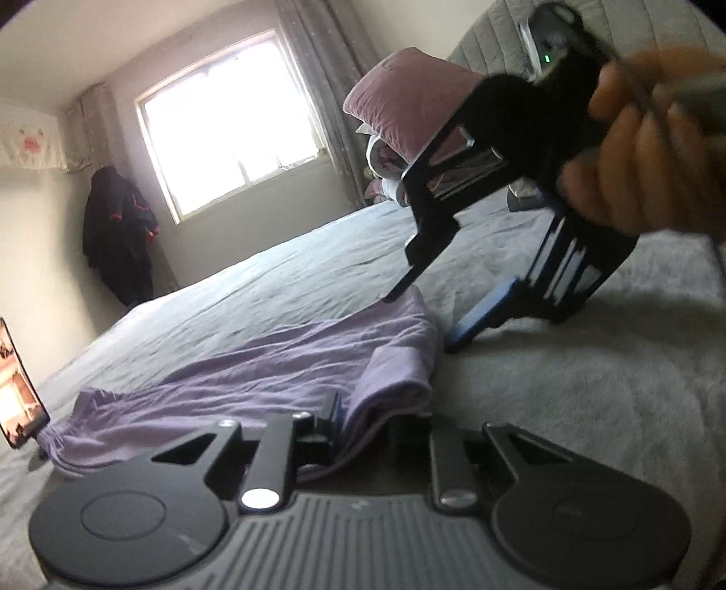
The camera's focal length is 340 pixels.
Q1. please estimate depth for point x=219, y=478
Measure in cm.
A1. 7.0

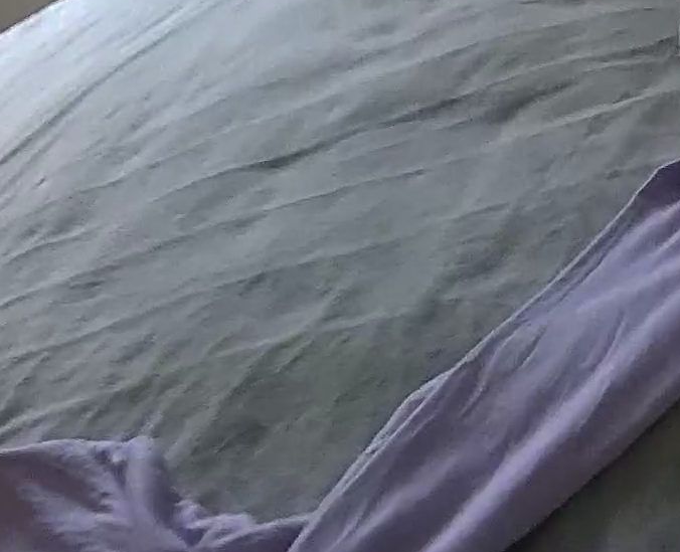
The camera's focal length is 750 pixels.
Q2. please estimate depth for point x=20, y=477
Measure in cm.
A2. 27.1

